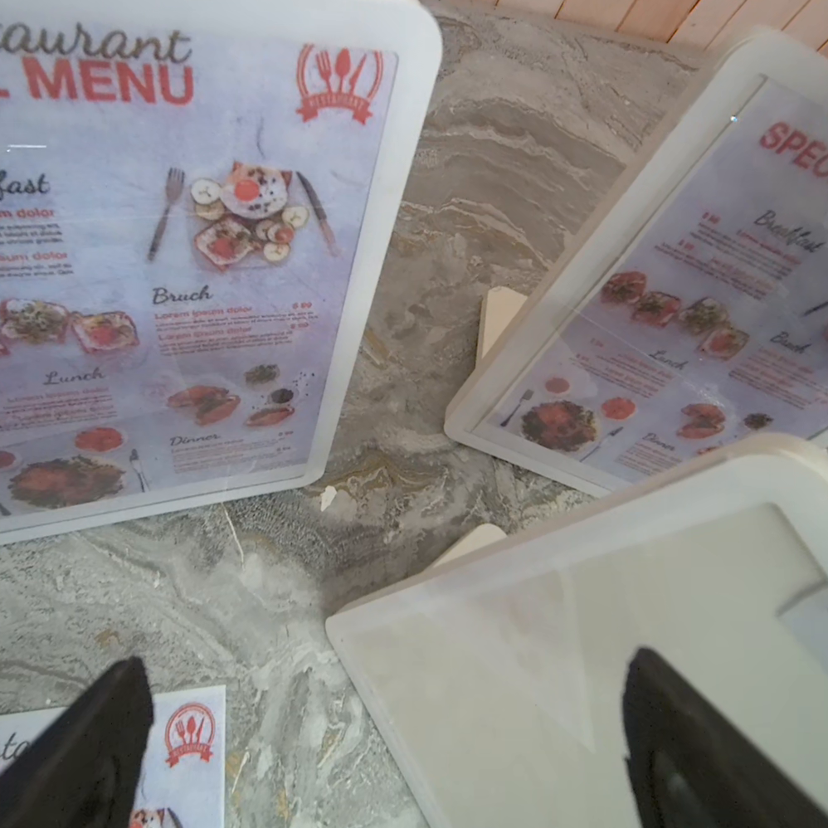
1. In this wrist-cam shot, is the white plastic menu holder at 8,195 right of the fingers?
nope
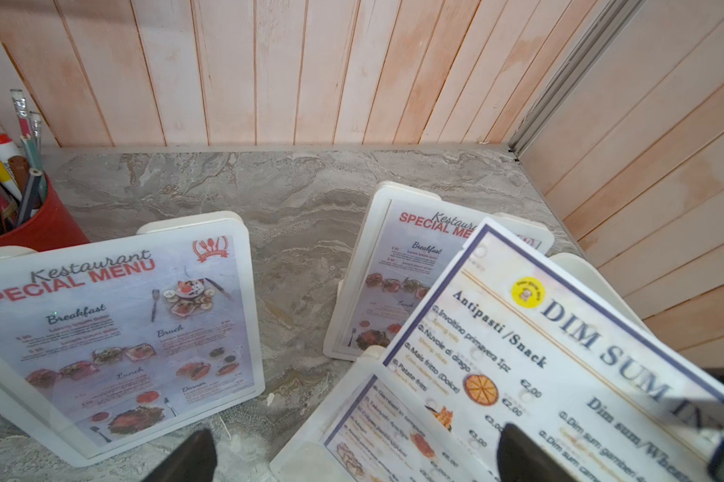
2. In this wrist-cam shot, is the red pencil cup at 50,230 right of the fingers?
nope
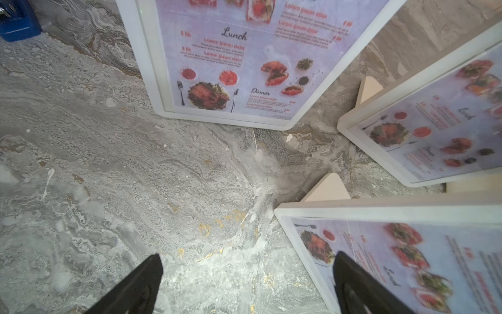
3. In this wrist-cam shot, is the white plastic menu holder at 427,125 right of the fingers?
yep
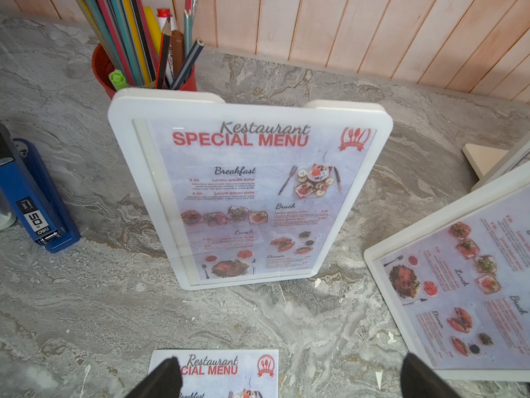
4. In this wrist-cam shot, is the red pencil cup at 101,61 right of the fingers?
nope
